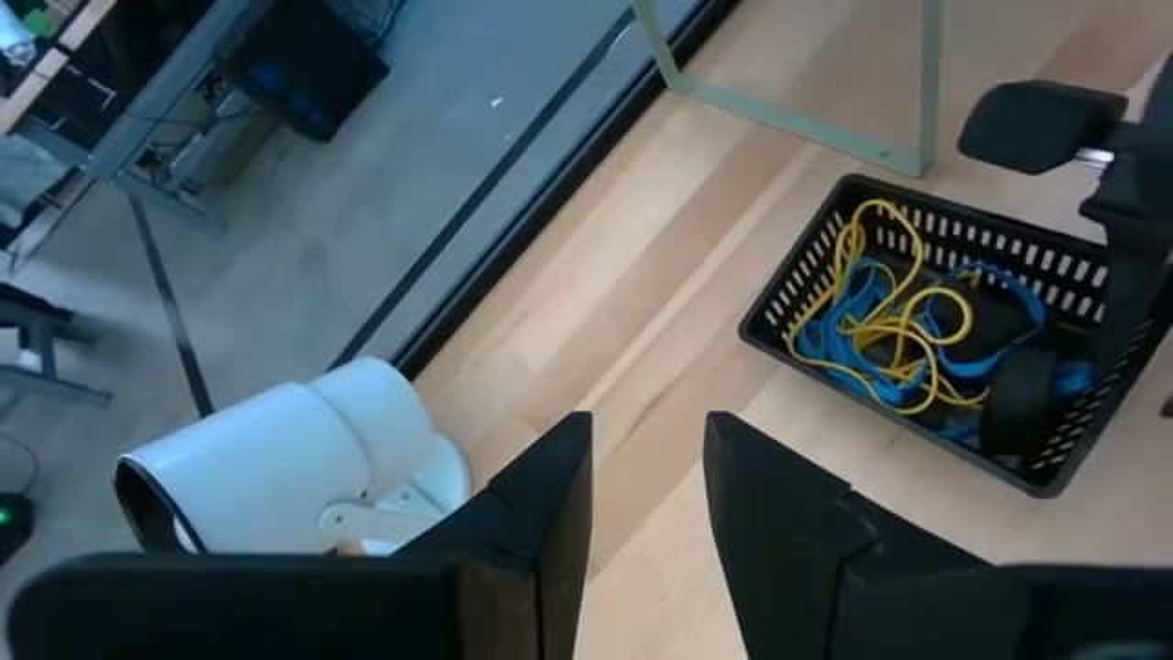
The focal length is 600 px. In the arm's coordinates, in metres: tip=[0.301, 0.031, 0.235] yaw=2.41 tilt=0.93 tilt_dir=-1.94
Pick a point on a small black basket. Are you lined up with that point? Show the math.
Small black basket: at (1056, 263)
Where the gripper would land if it went straight down: (820, 579)
Offset right in the image ≈ 0.135 m
Offset up in the image ≈ 0.124 m
Image right, in the arm's axes = (cos(yaw), sin(yaw)) = (cos(2.41), sin(2.41)) = (-0.744, 0.668)
Image up, in the arm's axes = (-sin(yaw), cos(yaw)) = (-0.668, -0.744)
Move = offset right * image right + offset up * image up = 0.135 * (-0.744, 0.668) + 0.124 * (-0.668, -0.744) = (-0.183, -0.002) m
Goal = tip + move = (0.301, 0.031) + (-0.183, -0.002) = (0.118, 0.029) m
Length of the move = sqrt((-0.183)^2 + (-0.002)^2) = 0.183 m
Lined up (within 0.02 m)? 0.183 >= 0.02, so no
